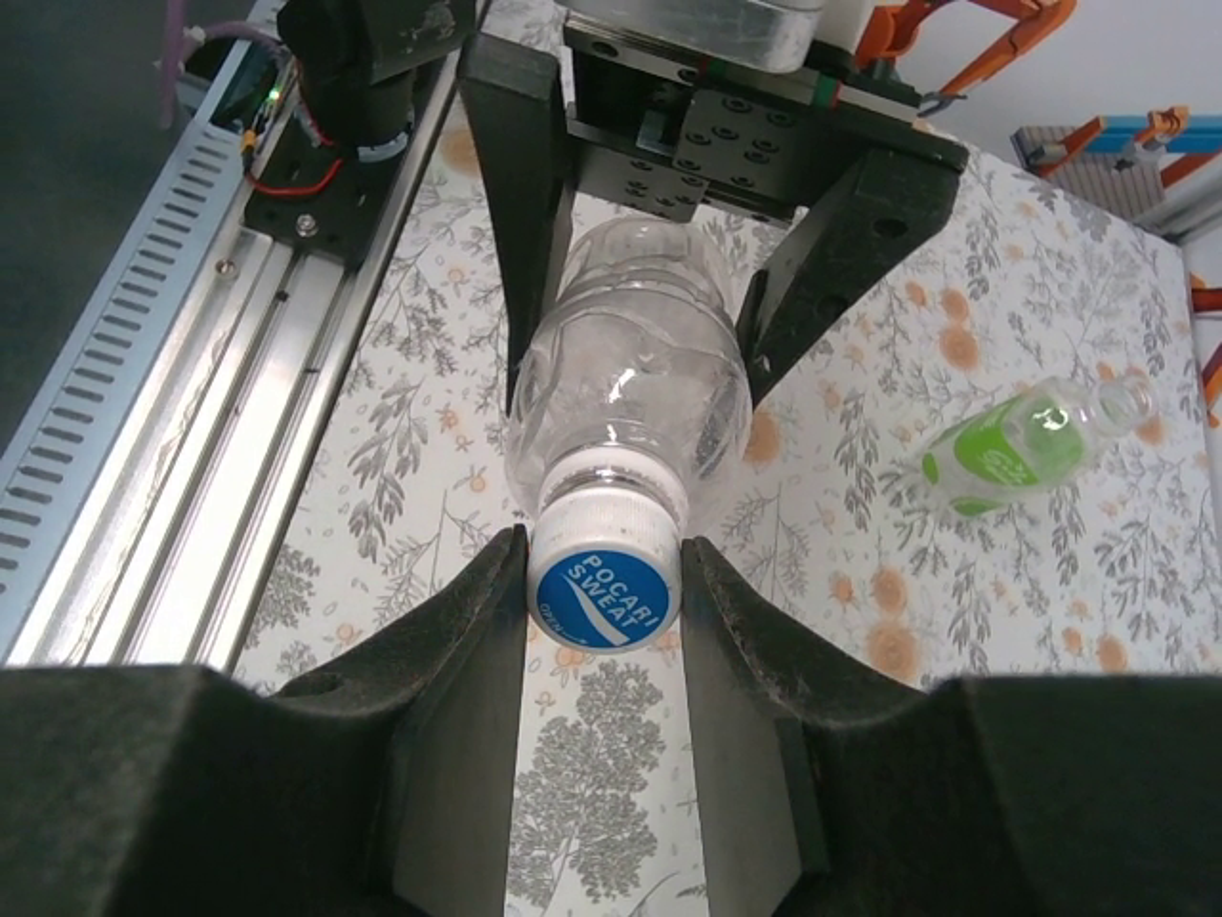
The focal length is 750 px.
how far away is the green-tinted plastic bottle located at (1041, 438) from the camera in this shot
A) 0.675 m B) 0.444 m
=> B
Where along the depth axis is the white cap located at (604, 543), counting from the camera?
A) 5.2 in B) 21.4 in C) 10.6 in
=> A
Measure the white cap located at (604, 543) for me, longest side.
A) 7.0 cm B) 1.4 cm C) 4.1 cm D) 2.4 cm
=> C
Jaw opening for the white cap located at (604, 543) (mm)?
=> 27 mm
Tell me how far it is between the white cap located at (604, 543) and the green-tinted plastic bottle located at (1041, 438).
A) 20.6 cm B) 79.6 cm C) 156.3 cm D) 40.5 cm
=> D
